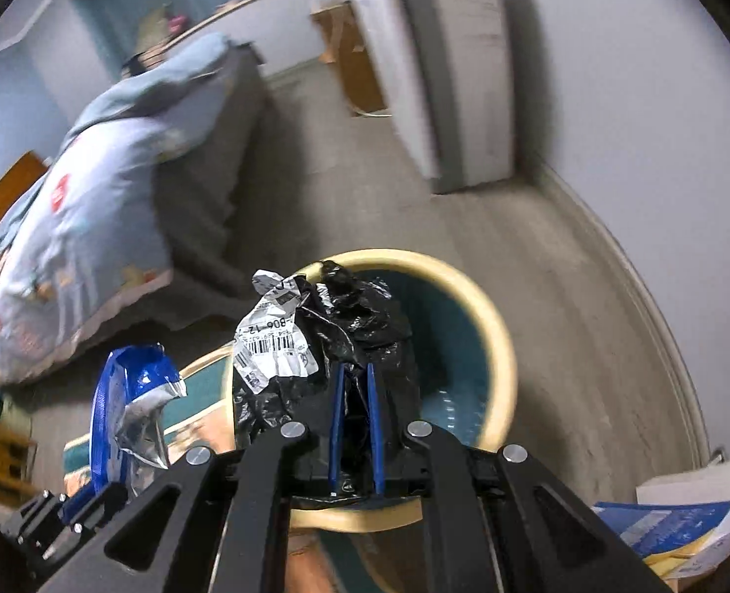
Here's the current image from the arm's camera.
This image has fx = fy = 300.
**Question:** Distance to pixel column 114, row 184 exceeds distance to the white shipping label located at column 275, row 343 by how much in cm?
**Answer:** Pixel column 114, row 184 is farther by 14.9cm.

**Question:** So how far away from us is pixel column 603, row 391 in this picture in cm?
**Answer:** 37.5cm, roughly.

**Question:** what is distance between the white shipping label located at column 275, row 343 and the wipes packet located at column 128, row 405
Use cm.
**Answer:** roughly 10.1cm

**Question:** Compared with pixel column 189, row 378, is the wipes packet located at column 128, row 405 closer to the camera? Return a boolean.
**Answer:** True

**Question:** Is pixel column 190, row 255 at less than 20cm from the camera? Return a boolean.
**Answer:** False

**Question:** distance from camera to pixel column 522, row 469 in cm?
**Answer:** Depth: 6.1cm.

